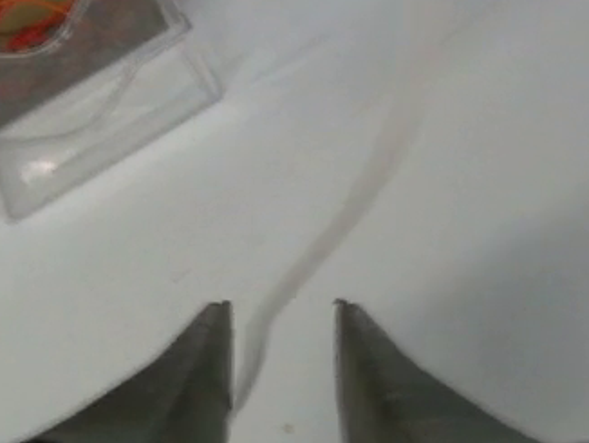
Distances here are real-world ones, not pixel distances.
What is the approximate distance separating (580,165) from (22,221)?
321 mm

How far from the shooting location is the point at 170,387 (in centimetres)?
9.6

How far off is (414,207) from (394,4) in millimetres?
148

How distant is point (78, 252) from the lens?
1.344 ft

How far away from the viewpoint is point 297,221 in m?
0.384

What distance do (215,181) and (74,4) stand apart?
14.7 cm

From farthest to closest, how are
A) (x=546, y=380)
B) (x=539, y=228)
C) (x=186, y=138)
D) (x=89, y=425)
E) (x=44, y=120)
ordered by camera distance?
(x=44, y=120) > (x=186, y=138) > (x=539, y=228) > (x=546, y=380) > (x=89, y=425)

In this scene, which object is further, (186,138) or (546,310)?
(186,138)

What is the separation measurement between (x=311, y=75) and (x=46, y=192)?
0.177 metres

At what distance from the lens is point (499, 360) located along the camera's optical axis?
0.322 m

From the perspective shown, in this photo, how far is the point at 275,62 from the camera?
17.53 inches

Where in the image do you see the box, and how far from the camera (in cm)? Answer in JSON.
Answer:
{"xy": [37, 35], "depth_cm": 44.5}

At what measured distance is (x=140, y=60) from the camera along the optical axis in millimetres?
469

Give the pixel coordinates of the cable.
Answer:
(380, 152)

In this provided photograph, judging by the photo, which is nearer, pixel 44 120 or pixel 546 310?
pixel 546 310

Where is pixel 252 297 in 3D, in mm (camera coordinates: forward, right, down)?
(368, -22, 40)

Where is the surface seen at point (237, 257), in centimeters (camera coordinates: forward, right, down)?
(38.1, -3.1, 2.0)

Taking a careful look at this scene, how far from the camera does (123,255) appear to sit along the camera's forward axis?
0.400 metres

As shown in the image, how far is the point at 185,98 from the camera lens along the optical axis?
0.443m
